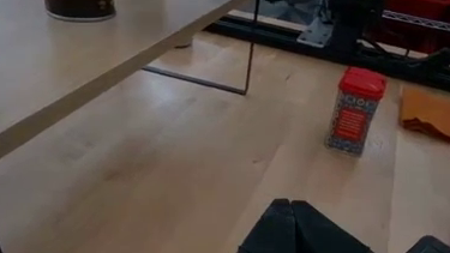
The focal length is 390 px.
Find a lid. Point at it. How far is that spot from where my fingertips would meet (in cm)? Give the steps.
Where the fingertips would meet: pixel (294, 221), depth ~ 11.0 cm
Lid: pixel (364, 83), depth ~ 41.1 cm
Forward = object depth - fingertip depth = 41.1 - 11.0 = 30.1 cm
Right of the fingertips ~ 10.2 cm
Down from the fingertips ~ -9.4 cm
Total distance = sqrt(forward**2 + right**2 + down**2) = sqrt(30.1**2 + 10.2**2 + (-9.4)**2) = 33.1 cm
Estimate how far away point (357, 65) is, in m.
0.672
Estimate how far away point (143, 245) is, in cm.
29.6
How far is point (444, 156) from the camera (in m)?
0.464
